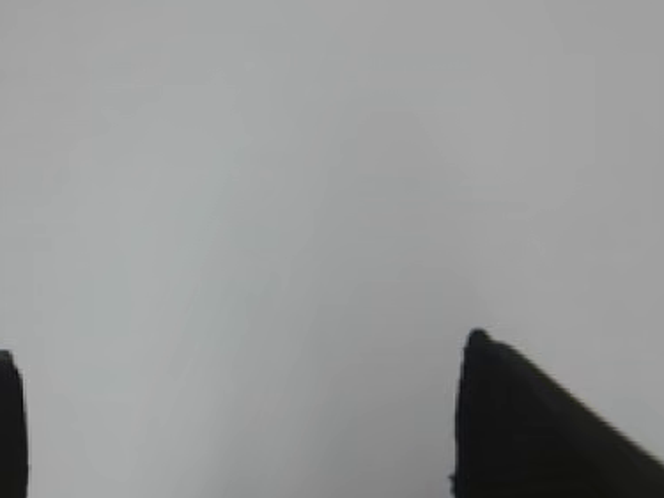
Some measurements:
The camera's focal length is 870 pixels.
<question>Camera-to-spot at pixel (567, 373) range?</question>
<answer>36.7 centimeters</answer>
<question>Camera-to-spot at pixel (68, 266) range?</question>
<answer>38.0 centimeters</answer>
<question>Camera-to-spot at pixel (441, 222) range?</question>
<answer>40.4 centimeters</answer>
